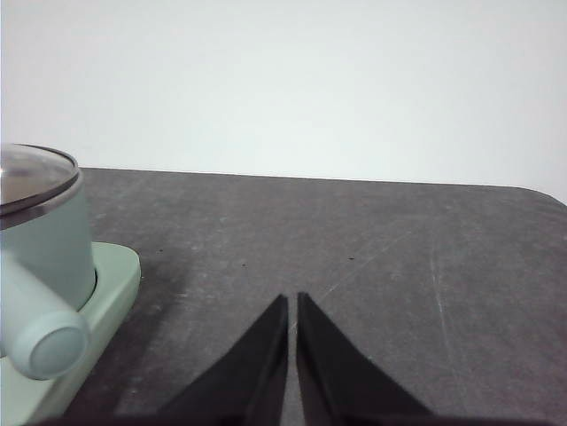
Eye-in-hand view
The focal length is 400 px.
The surface at [485, 82] has a depth from the camera of 66.3 cm.
Relative to the camera, the surface at [273, 93] sits at a depth of 68.2 cm.
The camera sees the surface at [454, 213] at a depth of 62.1 cm.
The surface at [212, 200] lies at roughly 62.7 cm from the camera.
The depth at the surface at [314, 101] is 68.5 cm.
